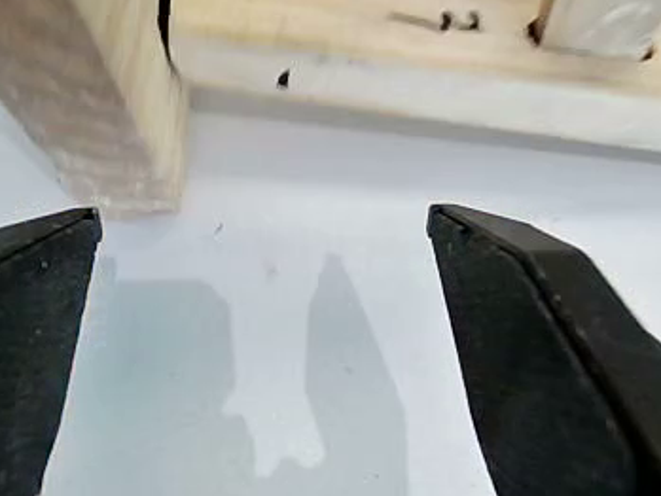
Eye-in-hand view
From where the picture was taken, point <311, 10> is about 11.8 centimeters away.
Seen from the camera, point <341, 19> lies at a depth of 11.8 centimeters.
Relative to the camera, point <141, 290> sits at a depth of 13.6 centimeters.
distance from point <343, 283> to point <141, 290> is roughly 4.9 centimeters
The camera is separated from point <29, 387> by 7.2 centimeters.
